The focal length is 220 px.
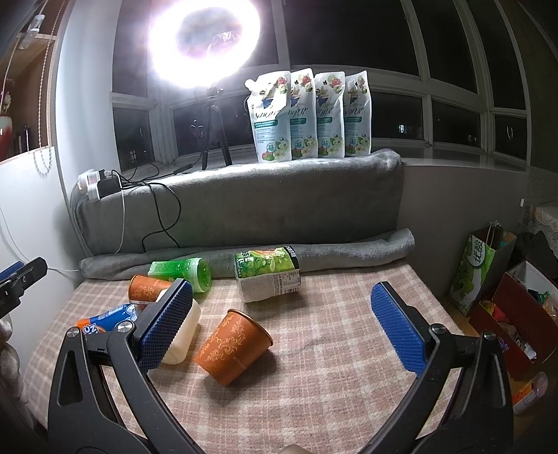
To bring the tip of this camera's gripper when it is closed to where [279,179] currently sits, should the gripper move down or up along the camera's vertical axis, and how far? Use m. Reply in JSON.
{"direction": "up", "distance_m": 0.111}

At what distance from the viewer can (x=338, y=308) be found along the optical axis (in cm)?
31.1

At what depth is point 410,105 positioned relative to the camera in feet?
3.316

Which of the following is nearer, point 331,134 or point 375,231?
point 375,231

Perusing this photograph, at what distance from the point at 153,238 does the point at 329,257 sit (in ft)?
1.246

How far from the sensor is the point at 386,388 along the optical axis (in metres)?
0.169

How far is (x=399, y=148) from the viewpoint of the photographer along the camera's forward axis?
106.6 cm

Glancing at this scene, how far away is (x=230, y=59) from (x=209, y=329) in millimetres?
543

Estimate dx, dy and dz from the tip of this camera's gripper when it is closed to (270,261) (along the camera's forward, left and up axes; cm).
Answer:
(19.5, 1.6, -2.5)

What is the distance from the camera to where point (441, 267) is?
490 mm

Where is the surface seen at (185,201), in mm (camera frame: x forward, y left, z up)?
(398, 190, 39)

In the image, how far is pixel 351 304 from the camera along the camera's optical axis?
314 mm

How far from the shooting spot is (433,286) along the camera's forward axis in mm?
521

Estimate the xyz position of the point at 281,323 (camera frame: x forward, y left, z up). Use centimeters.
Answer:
(29.6, -0.2, -15.4)

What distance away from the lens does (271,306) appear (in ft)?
1.088

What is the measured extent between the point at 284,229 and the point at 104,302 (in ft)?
1.430

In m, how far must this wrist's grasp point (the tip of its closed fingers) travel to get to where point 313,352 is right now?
0.182

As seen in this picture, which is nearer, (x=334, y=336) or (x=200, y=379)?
(x=200, y=379)

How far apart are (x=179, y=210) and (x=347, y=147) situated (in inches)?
16.26

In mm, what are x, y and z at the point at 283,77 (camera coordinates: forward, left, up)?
(409, -7, 323)

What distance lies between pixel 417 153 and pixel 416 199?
0.921m

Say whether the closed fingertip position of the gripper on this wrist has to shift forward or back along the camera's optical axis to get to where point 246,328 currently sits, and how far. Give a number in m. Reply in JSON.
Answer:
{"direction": "forward", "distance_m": 0.093}

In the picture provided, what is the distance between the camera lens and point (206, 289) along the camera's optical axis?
0.369m

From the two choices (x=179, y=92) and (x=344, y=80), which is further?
(x=179, y=92)

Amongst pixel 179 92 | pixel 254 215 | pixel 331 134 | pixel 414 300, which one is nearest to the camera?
pixel 414 300

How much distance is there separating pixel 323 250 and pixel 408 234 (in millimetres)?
182

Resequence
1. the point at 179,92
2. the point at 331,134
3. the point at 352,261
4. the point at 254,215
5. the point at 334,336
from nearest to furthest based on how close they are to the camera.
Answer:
the point at 334,336
the point at 352,261
the point at 254,215
the point at 331,134
the point at 179,92
